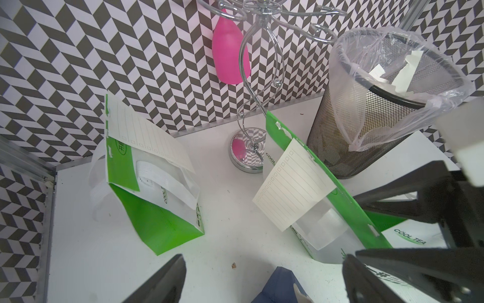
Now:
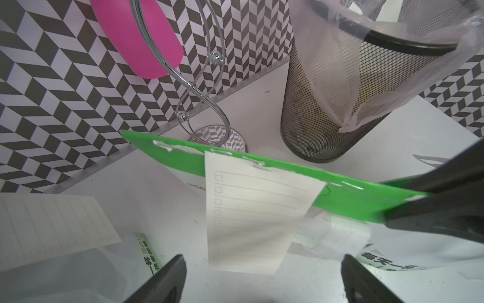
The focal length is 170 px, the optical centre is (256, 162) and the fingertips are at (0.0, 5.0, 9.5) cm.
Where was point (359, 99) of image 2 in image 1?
[364, 128]
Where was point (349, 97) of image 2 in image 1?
[358, 125]
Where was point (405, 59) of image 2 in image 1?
[397, 107]
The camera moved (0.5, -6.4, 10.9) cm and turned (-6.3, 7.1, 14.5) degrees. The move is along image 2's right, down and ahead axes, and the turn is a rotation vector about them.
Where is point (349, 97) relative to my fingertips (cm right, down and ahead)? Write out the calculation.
Match in image 1: (358, 125)
Lens distortion: small
Without the rotation = (358, 125) rotated by (6.3, -7.1, -14.5) degrees = (320, 86)
Shift in x = 320 - 349 = -29 px
Pixels from centre = 320 - 256 = 64 px
Depth = (focal length * move right - pixels from centre * move ahead) / shift = (170 * 0.5 - 64 * 10.9) / (-29) = (85 - 697.6) / (-29) = -612.6 / (-29) = 21.1 cm
Right of the camera: about 11.5 cm
Down from the camera: about -7.7 cm
Offset = (right, down, depth) - fingertips = (11.5, -7.7, 21.1) - (0.0, 5.0, 9.5) = (11.5, -12.7, 11.6) cm
Would the fingertips close on that exact spot? no
